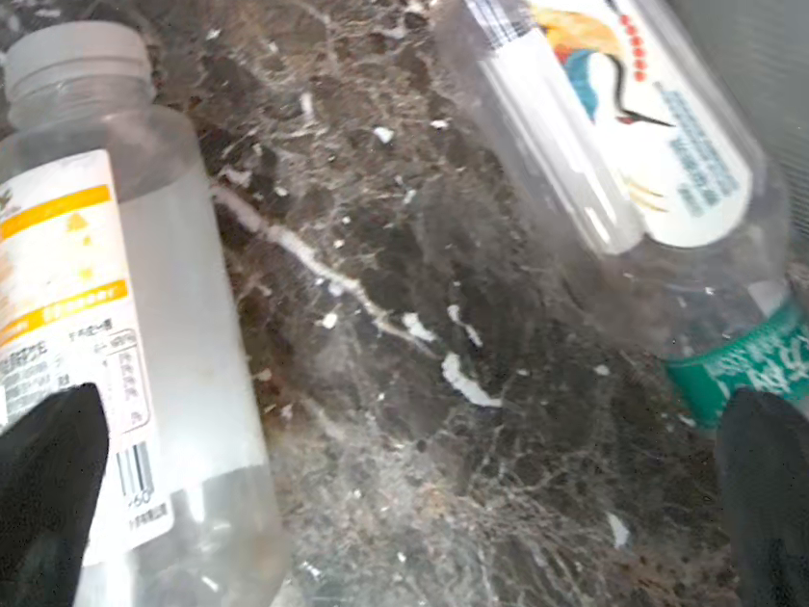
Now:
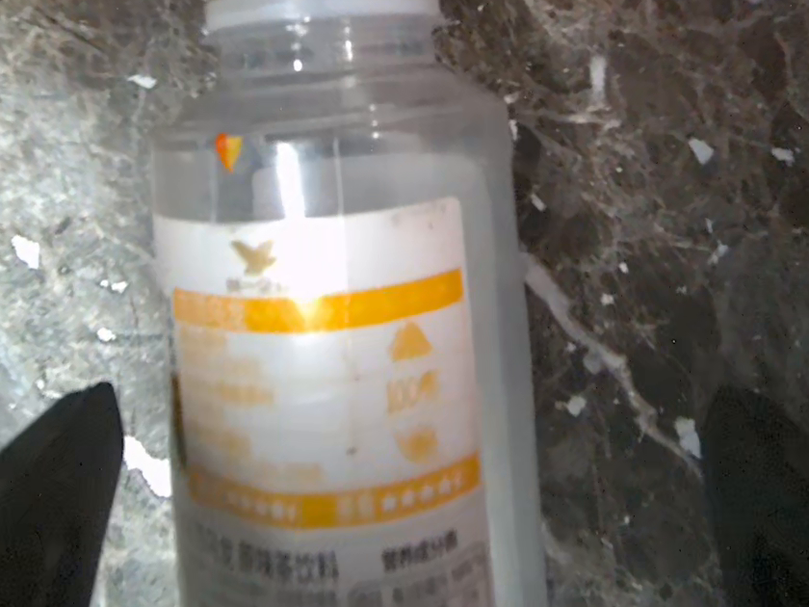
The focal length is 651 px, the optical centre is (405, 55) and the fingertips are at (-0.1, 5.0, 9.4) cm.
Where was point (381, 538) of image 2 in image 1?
[67, 327]
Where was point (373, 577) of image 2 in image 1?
[64, 348]
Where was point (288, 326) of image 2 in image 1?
[19, 227]
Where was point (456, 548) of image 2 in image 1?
[112, 329]
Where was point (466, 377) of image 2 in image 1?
[113, 238]
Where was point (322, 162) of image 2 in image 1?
[44, 142]
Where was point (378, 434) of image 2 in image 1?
[61, 272]
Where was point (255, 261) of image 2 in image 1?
[3, 202]
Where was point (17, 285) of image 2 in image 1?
out of view
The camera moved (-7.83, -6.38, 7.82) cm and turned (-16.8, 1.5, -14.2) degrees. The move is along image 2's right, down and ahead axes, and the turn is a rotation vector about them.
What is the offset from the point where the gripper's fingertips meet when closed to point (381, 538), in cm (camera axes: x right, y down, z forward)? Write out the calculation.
In image 1: (67, 327)
Lens distortion: small
Without the rotation = (67, 327) rotated by (16.8, -1.5, 14.2) degrees = (33, 39)
Parallax in y = 39 - 538 = -499 px
Pixels from centre = 39 - 55 = -16 px
Depth = (focal length × move down - pixels from centre × move ahead) / parallax = (651 × (-6.38) - (-16) × 7.82) / (-499) = (-4153.38 - (-125.12)) / (-499) = -4028.26 / (-499) = 8.1 cm
Right of the camera ≈ -0.3 cm
Down from the camera ≈ 5.6 cm
Offset = (right, down, depth) - fingertips = (-0.3, 5.6, 8.1) - (-0.1, 5.0, 9.4) = (-0.2, 0.6, -1.3) cm
Between the fingers? yes
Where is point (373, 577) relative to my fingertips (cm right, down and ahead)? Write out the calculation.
In image 1: (64, 348)
Lens distortion: small
Without the rotation = (64, 348) rotated by (16.8, -1.5, 14.2) degrees = (29, 57)
Parallax in y = 57 - 577 = -520 px
Pixels from centre = 57 - 55 = 2 px
Depth = (focal length × move down - pixels from centre × move ahead) / parallax = (651 × (-6.38) - 2 × 7.82) / (-520) = (-4153.38 - 15.64) / (-520) = -4169.02 / (-520) = 8.0 cm
Right of the camera ≈ -0.4 cm
Down from the camera ≈ 6.0 cm
Offset = (right, down, depth) - fingertips = (-0.4, 6.0, 8.0) - (-0.1, 5.0, 9.4) = (-0.3, 1.0, -1.4) cm
Between the fingers? yes
